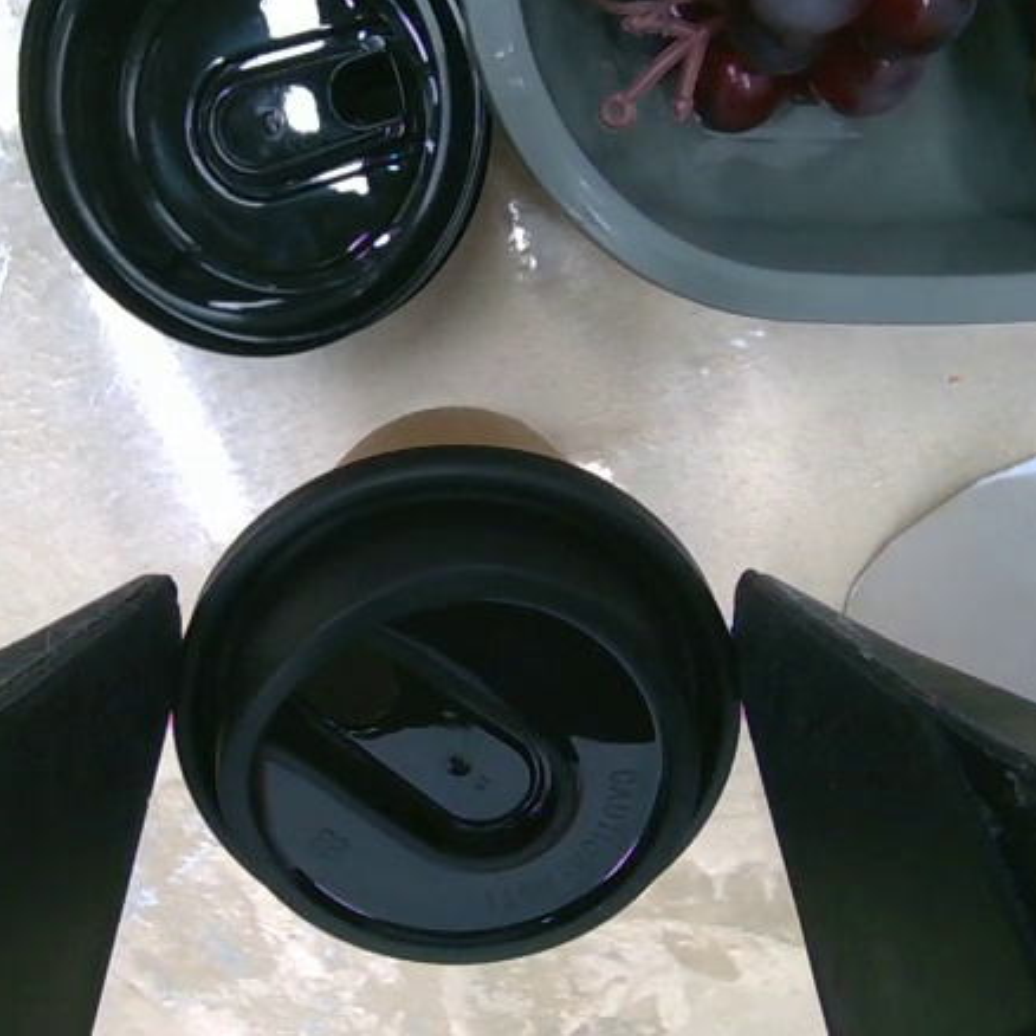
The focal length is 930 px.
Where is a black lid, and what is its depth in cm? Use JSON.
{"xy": [460, 715], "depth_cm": 13.6}
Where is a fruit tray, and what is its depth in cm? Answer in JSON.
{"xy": [963, 206], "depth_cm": 20.8}
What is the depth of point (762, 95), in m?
0.180
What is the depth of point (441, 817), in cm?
14.3
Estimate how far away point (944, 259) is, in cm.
17.0
